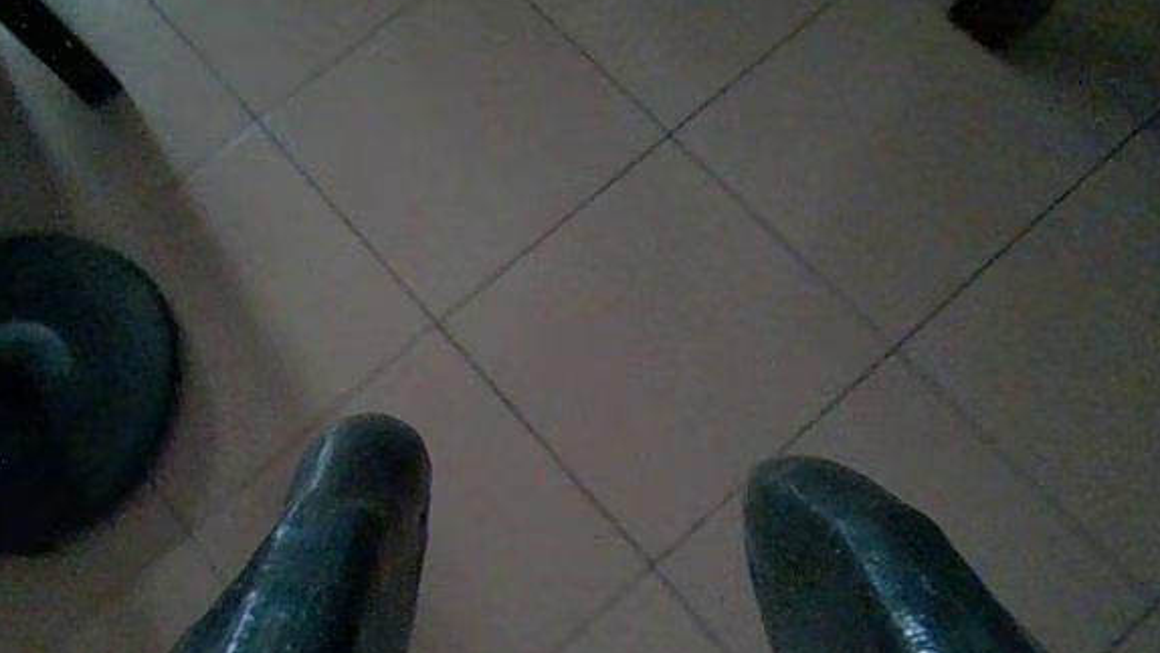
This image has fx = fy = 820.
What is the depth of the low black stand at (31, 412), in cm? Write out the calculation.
Real size ≈ 31.3 cm
Endpoints: (31, 237), (31, 550)
Apparent size = 550 - 237 = 313 px
Depth = focal length × real size / apparent size = 820 × 31.3 / 313 = 82.0 cm
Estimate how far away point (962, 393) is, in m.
0.691
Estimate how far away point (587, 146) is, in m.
0.784
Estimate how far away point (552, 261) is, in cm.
76.7
